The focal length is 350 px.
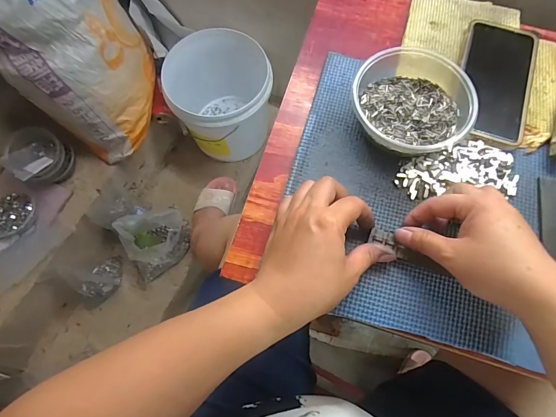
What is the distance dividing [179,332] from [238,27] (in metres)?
0.819

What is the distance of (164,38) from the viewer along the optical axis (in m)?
0.959

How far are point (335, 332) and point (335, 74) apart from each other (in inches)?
31.99

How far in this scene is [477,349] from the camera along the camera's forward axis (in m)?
0.302

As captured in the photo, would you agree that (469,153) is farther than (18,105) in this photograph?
No

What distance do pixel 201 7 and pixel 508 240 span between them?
92.3 cm

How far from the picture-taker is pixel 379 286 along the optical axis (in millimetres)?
315

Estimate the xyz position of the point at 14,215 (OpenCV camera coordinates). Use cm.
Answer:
(-63.3, 1.7, 84.3)

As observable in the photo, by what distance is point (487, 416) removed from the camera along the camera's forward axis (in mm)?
403

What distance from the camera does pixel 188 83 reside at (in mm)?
1012

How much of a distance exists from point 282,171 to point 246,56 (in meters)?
0.850

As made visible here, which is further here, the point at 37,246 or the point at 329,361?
the point at 329,361

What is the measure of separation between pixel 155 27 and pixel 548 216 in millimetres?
962

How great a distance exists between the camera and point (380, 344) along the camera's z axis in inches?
39.67

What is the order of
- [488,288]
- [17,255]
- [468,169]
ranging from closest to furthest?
[488,288]
[468,169]
[17,255]

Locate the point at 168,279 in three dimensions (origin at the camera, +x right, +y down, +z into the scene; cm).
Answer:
(-30.6, 19.7, 98.2)

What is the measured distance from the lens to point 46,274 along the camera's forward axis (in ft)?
2.805

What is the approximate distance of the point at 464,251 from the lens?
258 mm

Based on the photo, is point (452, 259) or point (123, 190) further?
point (123, 190)

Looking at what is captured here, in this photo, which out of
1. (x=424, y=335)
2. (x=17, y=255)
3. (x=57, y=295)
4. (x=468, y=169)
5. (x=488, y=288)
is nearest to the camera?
(x=488, y=288)

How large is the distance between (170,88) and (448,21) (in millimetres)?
749

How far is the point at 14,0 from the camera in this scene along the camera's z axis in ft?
2.046

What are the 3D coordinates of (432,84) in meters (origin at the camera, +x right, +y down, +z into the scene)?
(0.161, -0.129, 0.365)
